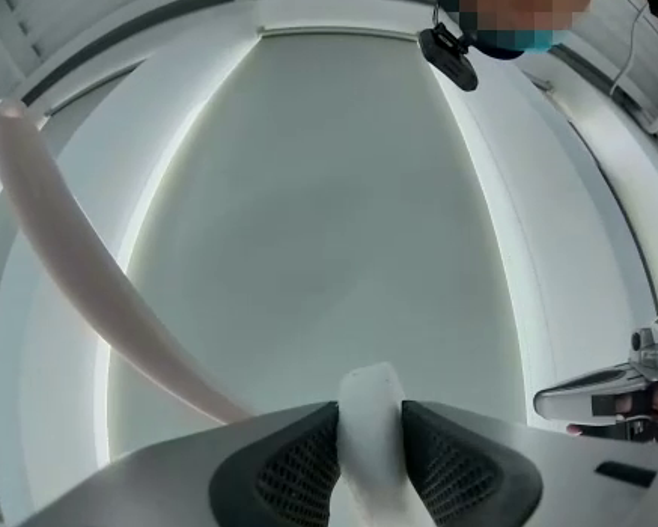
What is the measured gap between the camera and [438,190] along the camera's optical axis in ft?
1.464

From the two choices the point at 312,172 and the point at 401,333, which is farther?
the point at 312,172

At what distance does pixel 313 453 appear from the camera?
78 mm

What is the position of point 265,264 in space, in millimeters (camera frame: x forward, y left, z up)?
(401, 110, 0)

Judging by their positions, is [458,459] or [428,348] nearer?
[458,459]

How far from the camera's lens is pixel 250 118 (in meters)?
0.595

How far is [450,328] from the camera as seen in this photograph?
0.327 m

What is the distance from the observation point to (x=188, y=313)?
37.7 cm

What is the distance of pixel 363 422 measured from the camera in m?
0.090

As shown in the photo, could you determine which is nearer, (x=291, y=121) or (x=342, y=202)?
(x=342, y=202)

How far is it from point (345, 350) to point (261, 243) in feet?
0.789

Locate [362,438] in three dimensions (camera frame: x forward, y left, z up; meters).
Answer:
(0.087, -0.013, -0.082)

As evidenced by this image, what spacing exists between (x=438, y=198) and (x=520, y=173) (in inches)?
7.67

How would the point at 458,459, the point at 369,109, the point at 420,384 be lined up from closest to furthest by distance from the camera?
the point at 458,459
the point at 420,384
the point at 369,109

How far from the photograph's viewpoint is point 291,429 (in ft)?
0.256

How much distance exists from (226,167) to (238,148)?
6.8cm

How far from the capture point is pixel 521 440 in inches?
1.73

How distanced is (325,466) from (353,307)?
277 mm

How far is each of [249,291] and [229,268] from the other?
0.198 feet

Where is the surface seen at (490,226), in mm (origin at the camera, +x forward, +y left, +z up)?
(403, -331, 87)

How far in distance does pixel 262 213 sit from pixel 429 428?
17.48 inches

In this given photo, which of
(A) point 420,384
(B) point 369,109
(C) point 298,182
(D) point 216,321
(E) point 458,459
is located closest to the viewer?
(E) point 458,459

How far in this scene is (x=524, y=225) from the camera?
358 mm
